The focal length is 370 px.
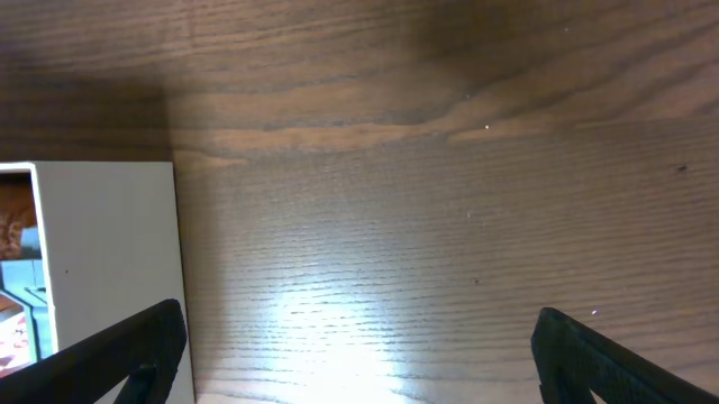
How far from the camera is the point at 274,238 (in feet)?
0.836

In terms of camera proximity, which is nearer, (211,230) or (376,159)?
(376,159)

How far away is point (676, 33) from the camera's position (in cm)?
21.0

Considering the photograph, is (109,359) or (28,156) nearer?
(109,359)

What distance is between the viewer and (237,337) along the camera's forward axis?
0.265 metres

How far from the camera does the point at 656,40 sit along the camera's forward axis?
0.696 ft

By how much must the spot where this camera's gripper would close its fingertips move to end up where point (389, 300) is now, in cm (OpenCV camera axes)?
(2.3, 3.3, 15.3)

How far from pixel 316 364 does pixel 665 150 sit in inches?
10.36

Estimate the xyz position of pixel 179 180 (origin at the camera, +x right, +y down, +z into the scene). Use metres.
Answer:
(-0.127, -0.015, 0.260)

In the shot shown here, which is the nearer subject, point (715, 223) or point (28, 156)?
point (715, 223)

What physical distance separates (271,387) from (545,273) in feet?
0.680

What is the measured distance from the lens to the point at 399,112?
236 mm

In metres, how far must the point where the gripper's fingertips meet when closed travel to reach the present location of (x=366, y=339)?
0.169

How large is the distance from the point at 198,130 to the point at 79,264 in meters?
0.114

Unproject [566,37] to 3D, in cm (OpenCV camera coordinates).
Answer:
(12.7, -9.9, 21.8)

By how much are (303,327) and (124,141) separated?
187mm

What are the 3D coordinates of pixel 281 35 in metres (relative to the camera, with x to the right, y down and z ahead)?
(-0.050, -0.110, 0.241)

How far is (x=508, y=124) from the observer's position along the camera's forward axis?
22.7 centimetres

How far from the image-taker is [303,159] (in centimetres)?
24.7

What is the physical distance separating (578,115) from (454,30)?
0.302 ft

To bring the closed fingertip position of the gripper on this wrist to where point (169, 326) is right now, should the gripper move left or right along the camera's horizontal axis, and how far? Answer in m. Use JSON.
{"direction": "left", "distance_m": 0.046}

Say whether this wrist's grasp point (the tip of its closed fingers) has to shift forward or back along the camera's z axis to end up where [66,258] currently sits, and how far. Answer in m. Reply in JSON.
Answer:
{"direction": "forward", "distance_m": 0.077}

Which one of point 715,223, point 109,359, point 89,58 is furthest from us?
point 89,58

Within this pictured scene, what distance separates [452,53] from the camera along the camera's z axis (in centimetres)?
22.8

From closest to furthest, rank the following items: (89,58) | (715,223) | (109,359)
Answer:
(109,359) → (715,223) → (89,58)

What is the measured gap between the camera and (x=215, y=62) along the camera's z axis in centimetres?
24.9

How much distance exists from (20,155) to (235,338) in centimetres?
21.6
